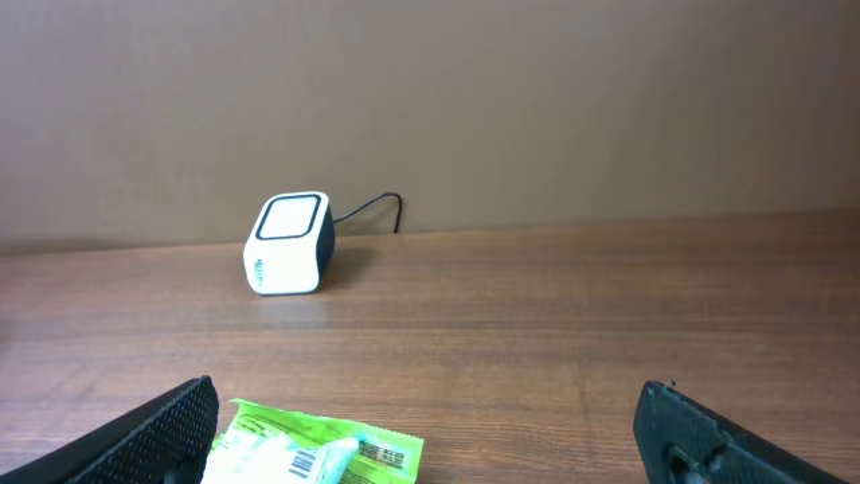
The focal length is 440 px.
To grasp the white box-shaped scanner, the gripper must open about 4 inches.
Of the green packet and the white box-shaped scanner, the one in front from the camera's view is the green packet.
